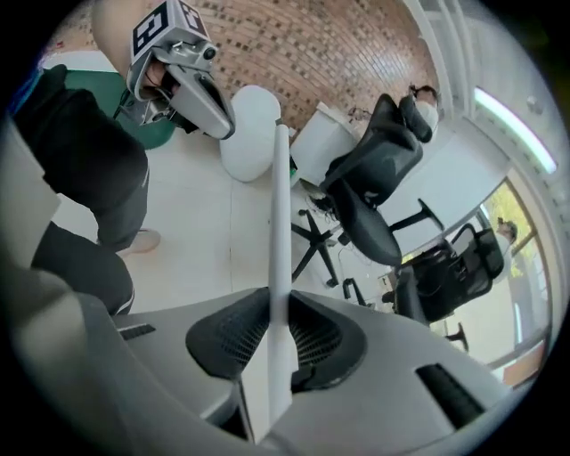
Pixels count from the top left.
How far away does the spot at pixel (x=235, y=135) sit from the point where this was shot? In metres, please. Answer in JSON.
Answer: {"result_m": 0.731}
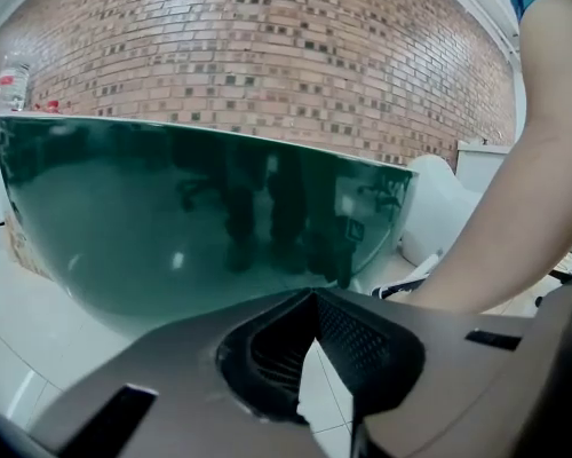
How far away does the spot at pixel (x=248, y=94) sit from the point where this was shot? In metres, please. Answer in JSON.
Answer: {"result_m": 0.663}
